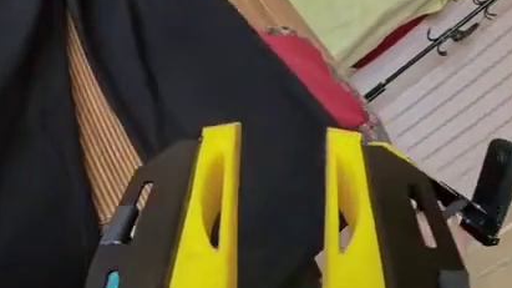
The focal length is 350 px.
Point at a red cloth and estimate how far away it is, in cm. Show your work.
Location: (297, 52)
Edges: (281, 32), (363, 127)
Apparent size = √((363 − 281)² + (127 − 32)²) = 125 px
Physical size ≈ 31.6 cm
Distance from the camera = focal length × physical size ÷ apparent size = 350 × 31.6 ÷ 125 = 88.5 cm
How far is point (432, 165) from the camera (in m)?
2.574
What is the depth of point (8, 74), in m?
0.303
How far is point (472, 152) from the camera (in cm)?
245.9
